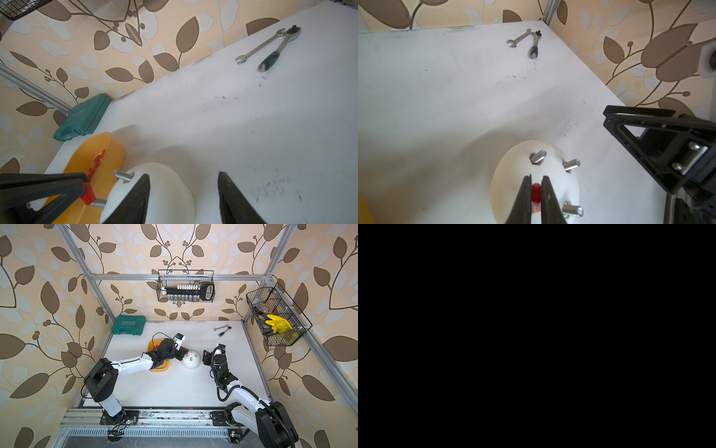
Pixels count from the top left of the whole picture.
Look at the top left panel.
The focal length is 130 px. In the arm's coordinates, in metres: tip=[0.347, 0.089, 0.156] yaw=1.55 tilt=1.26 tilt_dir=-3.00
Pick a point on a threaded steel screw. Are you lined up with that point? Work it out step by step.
Threaded steel screw: pixel (97, 203)
Where the gripper would land if lowered vertically: (228, 209)
Gap right in the picture ≈ -0.147 m
Gap up in the picture ≈ 0.001 m
Picture right, in the arm's axes = (cos(yaw), sin(yaw)) = (cos(1.55), sin(1.55)) = (0.021, 1.000)
Picture up, in the arm's axes = (-sin(yaw), cos(yaw)) = (-1.000, 0.021)
Move = gap right × picture right + gap up × picture up = -0.147 × (0.021, 1.000) + 0.001 × (-1.000, 0.021) = (-0.004, -0.147) m
Target = tip + move = (0.347, 0.089) + (-0.004, -0.147) = (0.343, -0.058) m
Length of the move = √((-0.004)² + (-0.147)²) = 0.147 m
Lined up (within 0.02 m)? 0.147 ≥ 0.02, so no
